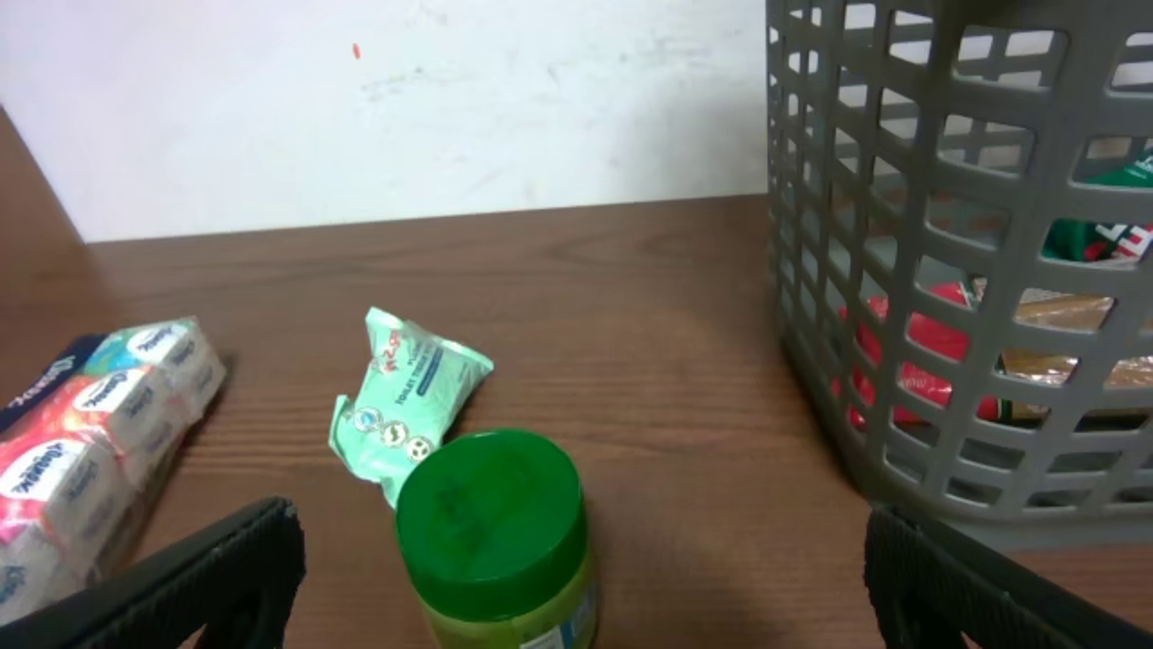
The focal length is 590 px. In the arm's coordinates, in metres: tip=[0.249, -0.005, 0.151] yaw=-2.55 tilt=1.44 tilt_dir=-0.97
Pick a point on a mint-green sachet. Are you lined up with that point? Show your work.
Mint-green sachet: at (426, 372)
Going straight down, the gripper lands: below the picture
Error right in the picture ≈ -0.098 m
Error up in the picture ≈ 0.204 m
Picture right, in the arm's axes = (cos(yaw), sin(yaw)) = (cos(-2.55), sin(-2.55)) = (-0.830, -0.558)
Picture up, in the arm's axes = (-sin(yaw), cos(yaw)) = (0.558, -0.830)
Move = error right · picture right + error up · picture up = -0.098 · (-0.830, -0.558) + 0.204 · (0.558, -0.830) = (0.195, -0.115) m
Target = tip + move = (0.249, -0.005) + (0.195, -0.115) = (0.444, -0.120) m
Length of the move = √(0.195² + (-0.115)²) = 0.226 m
Lined up (within 0.02 m)? 0.226 ≥ 0.02, so no
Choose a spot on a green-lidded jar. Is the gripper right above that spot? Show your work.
Green-lidded jar: at (490, 507)
Going straight down, the gripper lands: below the picture
Error right in the picture ≈ -0.036 m
Error up in the picture ≈ 0.072 m
Picture right, in the arm's axes = (cos(yaw), sin(yaw)) = (cos(-2.55), sin(-2.55)) = (-0.830, -0.558)
Picture up, in the arm's axes = (-sin(yaw), cos(yaw)) = (0.558, -0.830)
Move = error right · picture right + error up · picture up = -0.036 · (-0.830, -0.558) + 0.072 · (0.558, -0.830) = (0.070, -0.040) m
Target = tip + move = (0.249, -0.005) + (0.070, -0.040) = (0.319, -0.045) m
Length of the move = √(0.070² + (-0.040)²) = 0.081 m
Lined up (within 0.02 m)? 0.081 ≥ 0.02, so no
